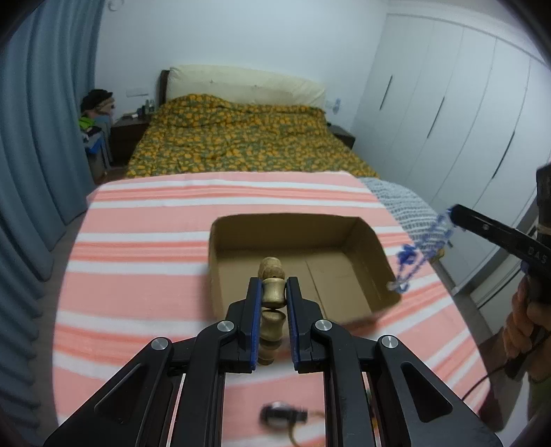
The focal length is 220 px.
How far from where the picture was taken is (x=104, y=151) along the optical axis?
1.342 metres

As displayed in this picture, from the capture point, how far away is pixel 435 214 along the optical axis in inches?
31.97

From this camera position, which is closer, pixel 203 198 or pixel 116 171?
pixel 203 198

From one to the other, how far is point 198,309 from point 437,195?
74.65 inches

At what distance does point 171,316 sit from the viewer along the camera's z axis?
0.254 m

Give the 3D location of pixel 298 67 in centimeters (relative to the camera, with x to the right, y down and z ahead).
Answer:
(22.5, -149.8, 166.7)

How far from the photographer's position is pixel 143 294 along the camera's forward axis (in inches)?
10.37

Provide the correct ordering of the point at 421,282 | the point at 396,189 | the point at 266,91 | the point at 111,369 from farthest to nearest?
the point at 266,91 > the point at 396,189 > the point at 421,282 > the point at 111,369

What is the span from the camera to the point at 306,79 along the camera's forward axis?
177.0 centimetres

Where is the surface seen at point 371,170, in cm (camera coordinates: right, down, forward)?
(70.4, -39.2, 145.5)

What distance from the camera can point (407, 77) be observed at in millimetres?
1422

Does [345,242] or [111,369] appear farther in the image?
[345,242]

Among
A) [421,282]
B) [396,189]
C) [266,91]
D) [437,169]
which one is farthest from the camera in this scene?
[266,91]

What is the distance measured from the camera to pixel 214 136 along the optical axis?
54.83 inches

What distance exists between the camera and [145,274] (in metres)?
0.289

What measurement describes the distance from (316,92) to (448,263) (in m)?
1.976

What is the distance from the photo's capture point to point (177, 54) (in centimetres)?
128.3

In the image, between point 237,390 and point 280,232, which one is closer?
point 237,390

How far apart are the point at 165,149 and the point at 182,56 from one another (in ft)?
3.312

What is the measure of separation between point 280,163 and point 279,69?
44.80 inches

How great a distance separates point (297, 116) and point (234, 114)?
573mm

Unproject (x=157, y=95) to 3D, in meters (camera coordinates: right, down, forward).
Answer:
(-1.058, -1.172, 1.494)

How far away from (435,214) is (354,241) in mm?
740
